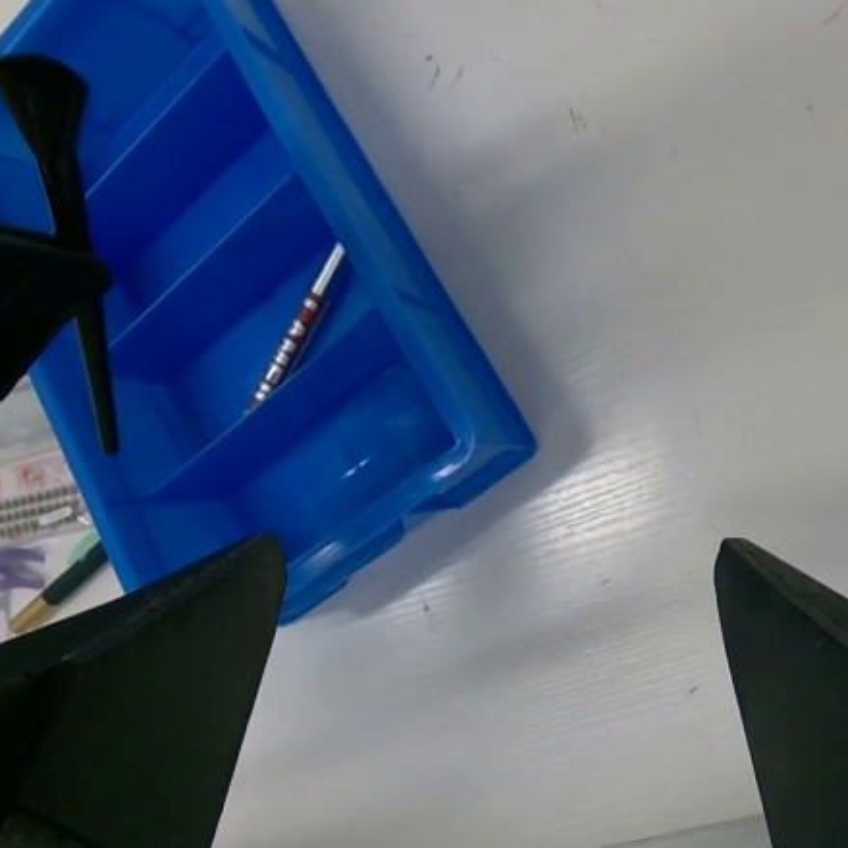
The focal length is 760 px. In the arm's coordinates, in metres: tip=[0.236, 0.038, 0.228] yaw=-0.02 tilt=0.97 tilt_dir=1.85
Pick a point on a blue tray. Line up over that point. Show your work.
Blue tray: pixel (228, 174)
Going straight down, the gripper lands at: (700, 514)
Offset right in the picture ≈ -0.272 m
Offset up in the picture ≈ 0.195 m
Picture right, in the arm's axes = (cos(yaw), sin(yaw)) = (cos(-0.02), sin(-0.02)) = (1.000, -0.020)
Picture up, in the arm's axes = (-sin(yaw), cos(yaw)) = (0.020, 1.000)
Move = offset right × picture right + offset up × picture up = -0.272 × (1.000, -0.020) + 0.195 × (0.020, 1.000) = (-0.268, 0.200) m
Target = tip + move = (0.236, 0.038) + (-0.268, 0.200) = (-0.032, 0.238) m
Distance to move = √((-0.268)² + 0.200²) = 0.334 m
Already lined up (within 0.02 m)? 0.334 ≥ 0.02, so no
